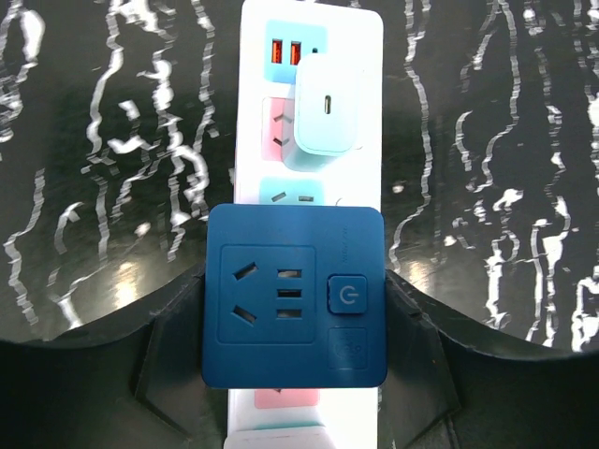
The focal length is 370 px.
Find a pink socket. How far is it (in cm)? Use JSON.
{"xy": [267, 398], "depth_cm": 18.4}
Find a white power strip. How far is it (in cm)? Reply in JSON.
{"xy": [338, 415], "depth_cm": 19.1}
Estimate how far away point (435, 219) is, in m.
0.236
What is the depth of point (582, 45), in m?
0.261
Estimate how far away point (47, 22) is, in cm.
19.9
